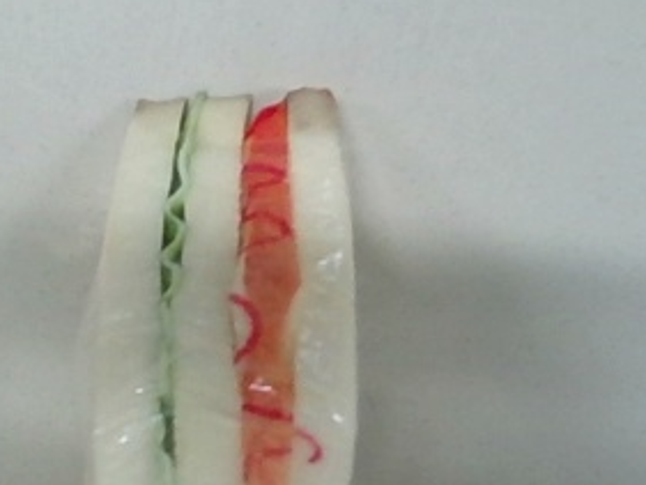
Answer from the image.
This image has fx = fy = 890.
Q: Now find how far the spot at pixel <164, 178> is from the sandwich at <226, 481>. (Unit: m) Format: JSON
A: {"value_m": 0.067}
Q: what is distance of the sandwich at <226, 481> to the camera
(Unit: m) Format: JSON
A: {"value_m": 0.144}
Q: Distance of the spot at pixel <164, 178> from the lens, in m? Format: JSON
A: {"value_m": 0.182}
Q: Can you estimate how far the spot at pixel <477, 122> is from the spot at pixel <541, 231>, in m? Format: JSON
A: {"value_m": 0.031}
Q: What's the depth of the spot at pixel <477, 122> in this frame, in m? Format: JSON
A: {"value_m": 0.216}
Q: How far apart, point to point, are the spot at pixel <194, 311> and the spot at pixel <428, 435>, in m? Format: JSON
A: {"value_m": 0.094}
